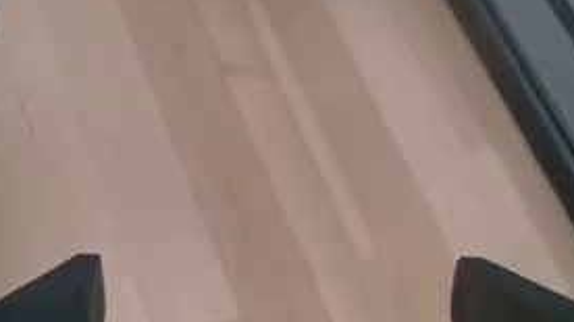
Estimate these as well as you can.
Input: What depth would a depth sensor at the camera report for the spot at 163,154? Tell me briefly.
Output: Close to 39.2 centimetres.
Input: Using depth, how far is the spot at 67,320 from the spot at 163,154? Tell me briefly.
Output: 31.4 centimetres or so.
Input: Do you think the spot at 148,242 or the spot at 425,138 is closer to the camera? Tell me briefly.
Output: The spot at 148,242 is closer.
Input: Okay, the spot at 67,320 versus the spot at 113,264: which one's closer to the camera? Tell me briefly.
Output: It looks like the spot at 67,320 is nearer.
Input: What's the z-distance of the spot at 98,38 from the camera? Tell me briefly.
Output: Somewhere near 40.7 centimetres.
